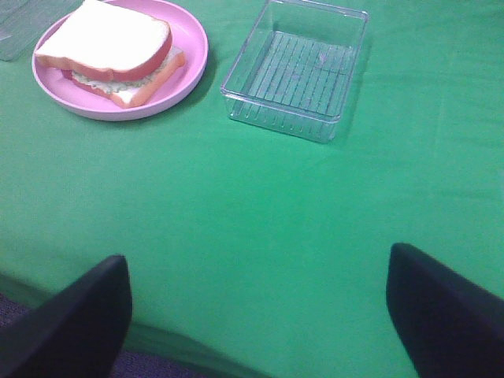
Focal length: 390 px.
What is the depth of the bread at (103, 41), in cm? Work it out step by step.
True span ≈ 12.6 cm
Endpoints: (58, 29), (163, 59)
Span in the image = √((163 − 58)² + (59 − 29)²) = 109 px
Depth = focal length × true span / span in the image = 390 × 12.6 / 109 = 45.1 cm
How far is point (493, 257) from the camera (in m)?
0.369
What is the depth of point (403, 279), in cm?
10.8
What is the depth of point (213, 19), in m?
0.560
